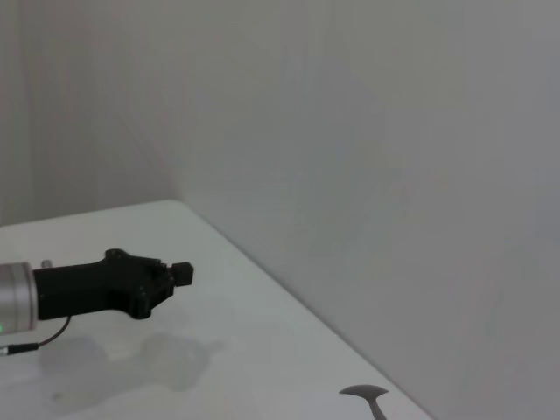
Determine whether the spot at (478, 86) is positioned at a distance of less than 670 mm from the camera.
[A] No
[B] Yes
B
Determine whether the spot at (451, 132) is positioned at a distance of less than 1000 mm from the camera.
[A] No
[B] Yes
B
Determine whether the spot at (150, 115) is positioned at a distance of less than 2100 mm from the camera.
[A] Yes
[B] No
A
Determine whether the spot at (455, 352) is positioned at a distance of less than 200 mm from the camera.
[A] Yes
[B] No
B
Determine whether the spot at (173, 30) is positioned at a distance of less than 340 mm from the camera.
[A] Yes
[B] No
B
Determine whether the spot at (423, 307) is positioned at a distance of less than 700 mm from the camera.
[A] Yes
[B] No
A
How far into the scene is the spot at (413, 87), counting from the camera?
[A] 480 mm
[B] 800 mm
A
